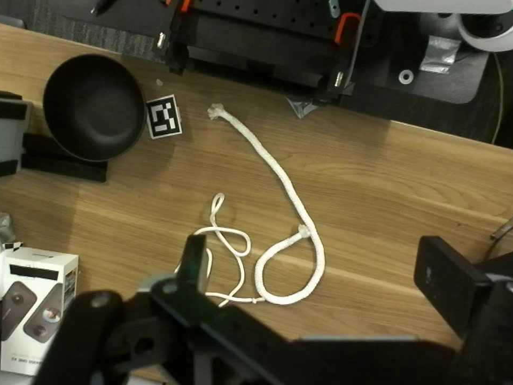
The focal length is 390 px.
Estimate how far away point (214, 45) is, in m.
0.54
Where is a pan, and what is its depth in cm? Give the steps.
Location: (93, 100)
Opposite edges: (68, 60), (118, 154)
Span in the image = sqrt((118 - 68)**2 + (154 - 60)**2) = 106 px
Real span ~ 17.2 cm
Depth = focal length * real span / span in the image = 390 * 17.2 / 106 = 63.3 cm
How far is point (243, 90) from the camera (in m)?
0.68
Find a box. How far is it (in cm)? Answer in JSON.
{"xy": [34, 273], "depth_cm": 71.2}
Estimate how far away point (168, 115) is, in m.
0.68
